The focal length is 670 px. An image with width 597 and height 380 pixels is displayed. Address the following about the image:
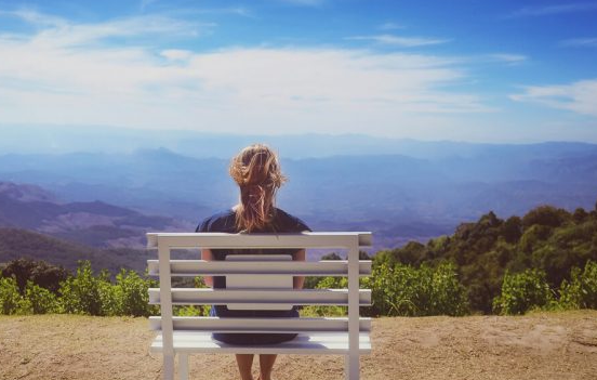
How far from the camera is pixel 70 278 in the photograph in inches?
353

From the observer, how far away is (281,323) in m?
4.24

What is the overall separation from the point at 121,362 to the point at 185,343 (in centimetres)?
206

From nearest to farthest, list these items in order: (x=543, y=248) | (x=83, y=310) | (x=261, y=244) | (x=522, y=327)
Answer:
(x=261, y=244) → (x=522, y=327) → (x=83, y=310) → (x=543, y=248)

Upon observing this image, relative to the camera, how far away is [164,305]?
13.8 ft

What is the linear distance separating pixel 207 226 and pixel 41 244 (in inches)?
2788

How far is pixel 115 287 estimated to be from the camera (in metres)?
8.41

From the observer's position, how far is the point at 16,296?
8728mm

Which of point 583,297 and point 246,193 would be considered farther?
point 583,297

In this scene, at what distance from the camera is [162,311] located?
13.9ft

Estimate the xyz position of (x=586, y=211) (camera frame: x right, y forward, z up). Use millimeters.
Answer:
(11570, 27517, -868)

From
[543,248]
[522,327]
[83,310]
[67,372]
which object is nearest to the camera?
[67,372]

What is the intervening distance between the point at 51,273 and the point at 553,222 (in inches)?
856

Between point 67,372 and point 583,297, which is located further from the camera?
point 583,297

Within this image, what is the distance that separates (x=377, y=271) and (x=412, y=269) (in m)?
0.60

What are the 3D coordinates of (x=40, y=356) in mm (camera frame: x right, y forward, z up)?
(-2394, 6102, -1547)

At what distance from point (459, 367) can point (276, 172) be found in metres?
2.86

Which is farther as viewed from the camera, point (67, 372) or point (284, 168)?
point (67, 372)

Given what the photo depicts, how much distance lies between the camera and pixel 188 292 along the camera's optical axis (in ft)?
13.8

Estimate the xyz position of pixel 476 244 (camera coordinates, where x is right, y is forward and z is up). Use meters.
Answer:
(7.87, 30.13, -2.40)

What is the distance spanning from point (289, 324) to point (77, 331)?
3.60 meters

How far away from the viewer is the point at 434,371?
19.7ft

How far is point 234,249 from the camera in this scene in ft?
14.4
